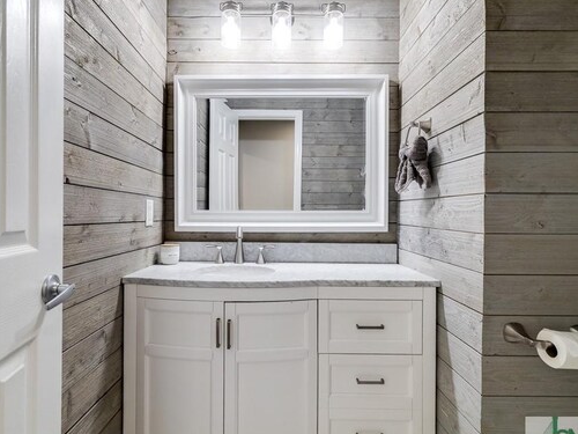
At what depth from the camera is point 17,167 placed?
65 cm

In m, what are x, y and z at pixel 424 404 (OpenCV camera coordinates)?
(0.54, 0.75, 1.47)

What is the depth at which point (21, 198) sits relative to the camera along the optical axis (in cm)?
66

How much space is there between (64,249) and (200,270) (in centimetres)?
74

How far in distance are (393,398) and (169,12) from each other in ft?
7.16

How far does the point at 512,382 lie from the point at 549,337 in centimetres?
19

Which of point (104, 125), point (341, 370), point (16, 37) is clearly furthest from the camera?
point (341, 370)

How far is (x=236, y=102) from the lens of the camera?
6.59 ft

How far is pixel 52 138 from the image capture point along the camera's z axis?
764 mm

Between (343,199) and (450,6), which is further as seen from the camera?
(343,199)

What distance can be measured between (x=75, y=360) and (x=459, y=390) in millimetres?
1280

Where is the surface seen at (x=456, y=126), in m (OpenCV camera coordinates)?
(0.59, -0.32, 1.32)

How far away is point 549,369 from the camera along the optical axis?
1152mm

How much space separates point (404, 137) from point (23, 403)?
1.84m

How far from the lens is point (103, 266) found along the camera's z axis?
1.26 m

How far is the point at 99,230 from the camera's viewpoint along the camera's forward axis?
1.22 m

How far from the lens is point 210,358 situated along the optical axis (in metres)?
1.40

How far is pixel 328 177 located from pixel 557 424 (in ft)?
4.46

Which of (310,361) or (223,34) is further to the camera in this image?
(223,34)

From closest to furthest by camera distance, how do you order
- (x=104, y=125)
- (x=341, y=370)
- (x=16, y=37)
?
(x=16, y=37), (x=104, y=125), (x=341, y=370)

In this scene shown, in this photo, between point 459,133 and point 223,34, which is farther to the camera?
point 223,34

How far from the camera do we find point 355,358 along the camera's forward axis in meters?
1.47

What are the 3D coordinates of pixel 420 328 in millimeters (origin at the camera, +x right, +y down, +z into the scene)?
(520, 443, 1472)
